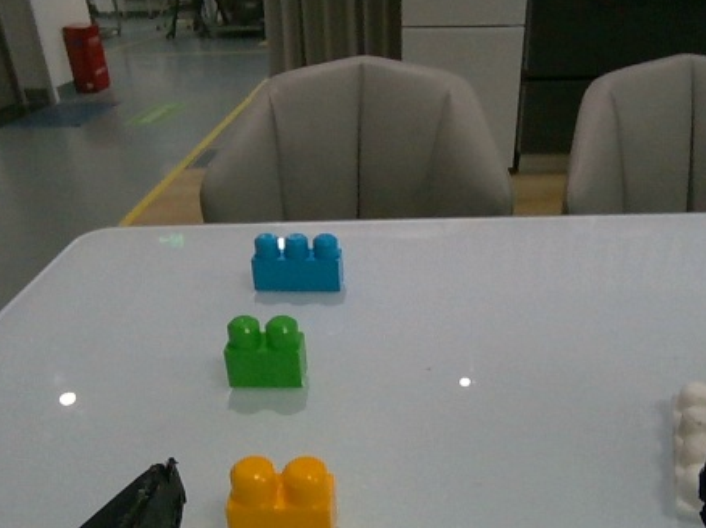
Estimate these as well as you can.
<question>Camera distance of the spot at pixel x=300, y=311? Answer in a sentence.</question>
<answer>It's roughly 26.4 inches from the lens.</answer>
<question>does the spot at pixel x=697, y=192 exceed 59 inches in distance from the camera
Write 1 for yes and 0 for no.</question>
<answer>0</answer>
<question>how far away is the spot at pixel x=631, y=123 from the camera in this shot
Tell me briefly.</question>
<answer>Maybe 40.0 inches.</answer>
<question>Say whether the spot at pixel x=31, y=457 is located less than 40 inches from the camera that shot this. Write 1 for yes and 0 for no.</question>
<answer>1</answer>
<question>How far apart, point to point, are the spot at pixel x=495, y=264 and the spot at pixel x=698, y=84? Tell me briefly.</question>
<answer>About 21.1 inches.</answer>
